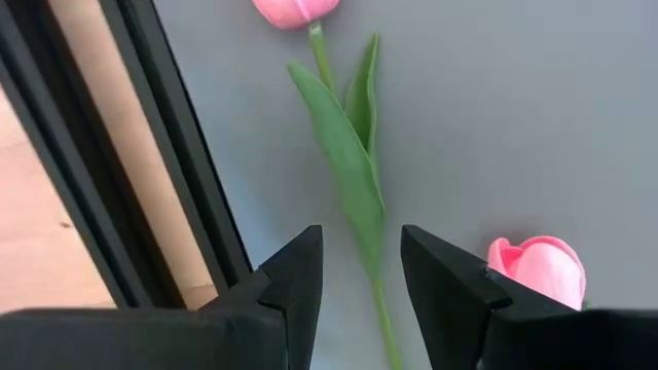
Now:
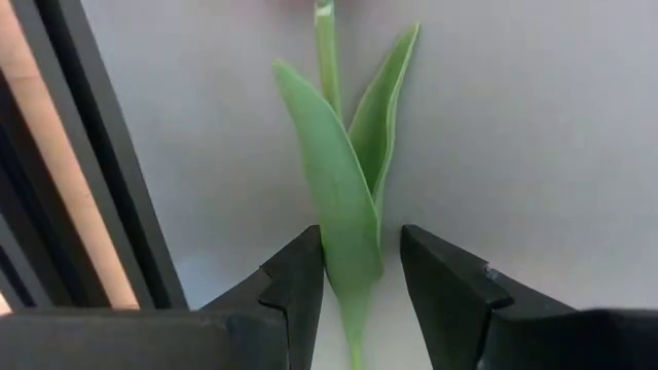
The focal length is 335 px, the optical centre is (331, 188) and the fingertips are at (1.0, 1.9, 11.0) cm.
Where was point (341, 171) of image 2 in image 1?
[341, 139]
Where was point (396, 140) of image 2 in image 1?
[375, 113]
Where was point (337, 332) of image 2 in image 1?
[359, 280]
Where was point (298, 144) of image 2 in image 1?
[311, 122]
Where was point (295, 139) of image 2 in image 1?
[309, 119]
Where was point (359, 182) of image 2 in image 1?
[356, 144]
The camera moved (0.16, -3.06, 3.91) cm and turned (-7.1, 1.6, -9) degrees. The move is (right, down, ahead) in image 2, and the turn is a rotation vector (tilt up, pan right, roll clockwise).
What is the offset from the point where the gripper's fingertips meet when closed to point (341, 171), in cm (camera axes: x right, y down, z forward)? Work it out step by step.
Same point in image 1: (341, 139)
Lens distortion: small
Without the rotation = (341, 139) rotated by (7.1, -1.6, 9) degrees = (343, 97)
Parallax in y = 97 - 171 = -74 px
Pixels from centre = 97 - 188 = -91 px
Depth = (focal length · move down - pixels from centre · move ahead) / parallax = (335 · (-3.06) - (-91) · 3.91) / (-74) = (-1025.1 - (-355.81)) / (-74) = -669.29 / (-74) = 9.0 cm
Right of the camera = (x - centre x) · depth / focal length = (341 - 331) · 9.0 / 335 = 0.3 cm
Down from the camera = (y - centre y) · depth / focal length = (171 - 188) · 9.0 / 335 = -0.5 cm
From the fingertips = (right, down, depth) - fingertips = (0.3, -0.5, 9.0) - (1.0, 1.9, 11.0) = (-0.7, -2.4, -2.0) cm
Between the fingers? no
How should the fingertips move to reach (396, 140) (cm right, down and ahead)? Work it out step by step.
Same point in image 1: (375, 113)
Lens distortion: small
Without the rotation = (375, 113) rotated by (7.1, -1.6, 9) degrees = (382, 76)
Parallax in y = 76 - 140 = -64 px
Pixels from centre = 76 - 188 = -112 px
Depth = (focal length · move down - pixels from centre · move ahead) / parallax = (335 · (-3.06) - (-112) · 3.91) / (-64) = (-1025.1 - (-437.92)) / (-64) = -587.18 / (-64) = 9.2 cm
Right of the camera = (x - centre x) · depth / focal length = (396 - 331) · 9.2 / 335 = 1.8 cm
Down from the camera = (y - centre y) · depth / focal length = (140 - 188) · 9.2 / 335 = -1.3 cm
From the fingertips = (right, down, depth) - fingertips = (1.8, -1.3, 9.2) - (1.0, 1.9, 11.0) = (0.8, -3.2, -1.8) cm
Between the fingers? no
